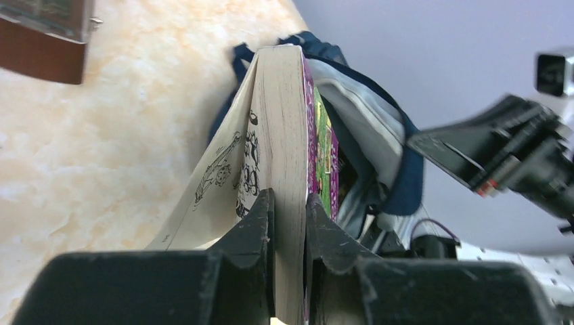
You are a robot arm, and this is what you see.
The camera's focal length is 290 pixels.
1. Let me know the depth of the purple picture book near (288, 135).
Seen from the camera, the purple picture book near (288, 135) lies at a depth of 5.4 in.
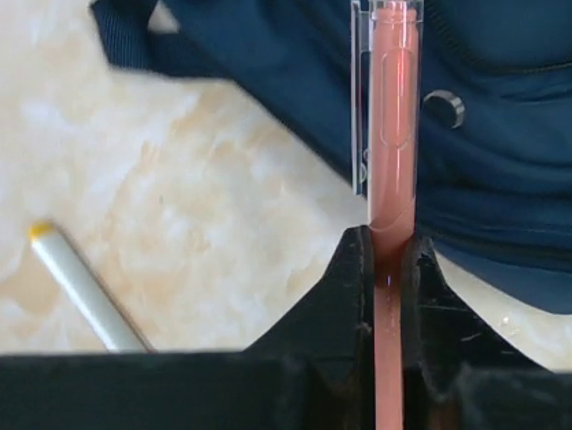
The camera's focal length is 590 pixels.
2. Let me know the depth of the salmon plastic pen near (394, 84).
Seen from the camera, the salmon plastic pen near (394, 84) lies at a depth of 5.0 in.
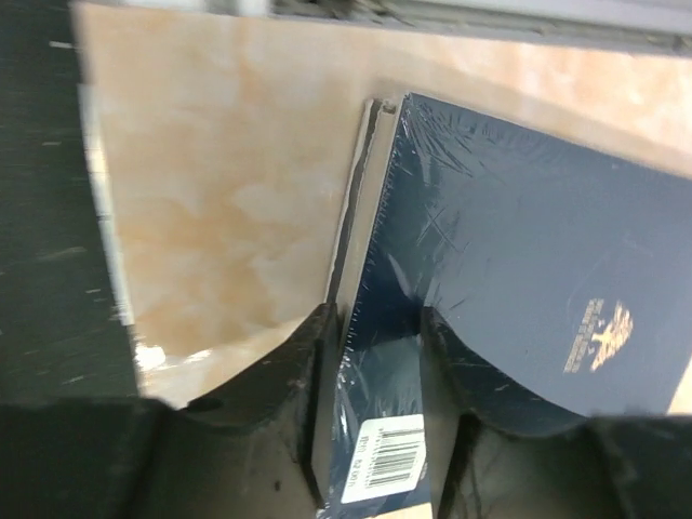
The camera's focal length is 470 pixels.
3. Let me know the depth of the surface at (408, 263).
Seen from the camera, the surface at (408, 263) lies at a depth of 5.7 in.
